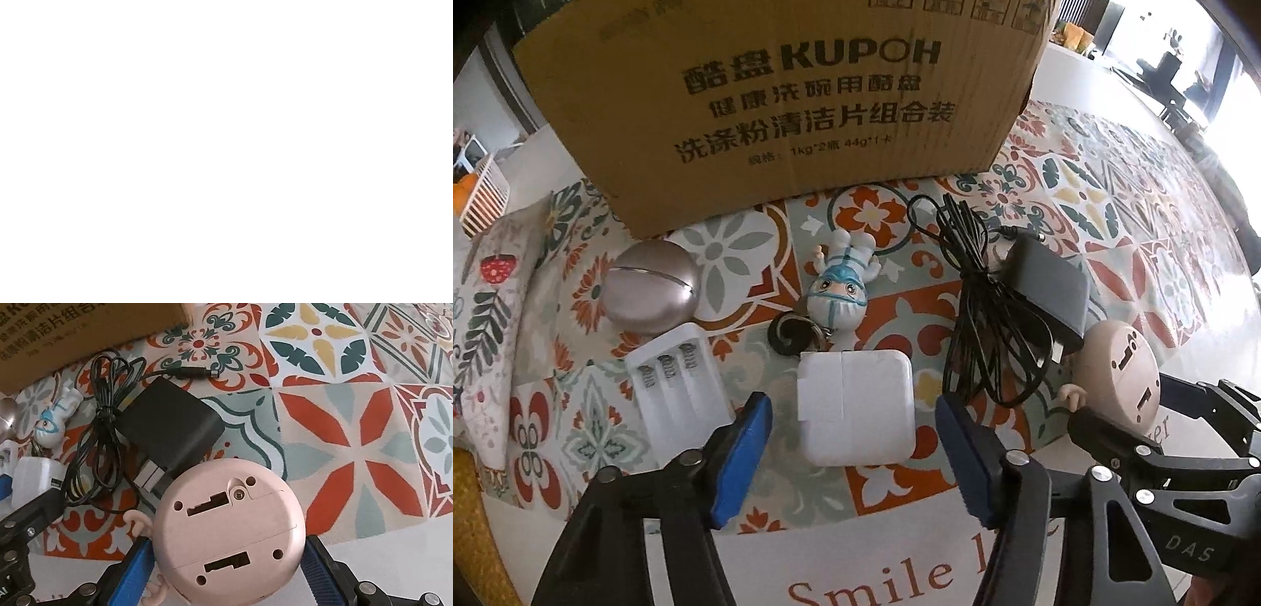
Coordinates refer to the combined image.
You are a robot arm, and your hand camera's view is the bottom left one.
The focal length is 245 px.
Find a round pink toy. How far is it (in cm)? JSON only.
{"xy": [230, 531], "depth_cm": 9.9}
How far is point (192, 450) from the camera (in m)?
0.123
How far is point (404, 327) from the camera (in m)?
0.149
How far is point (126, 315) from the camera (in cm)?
14.2
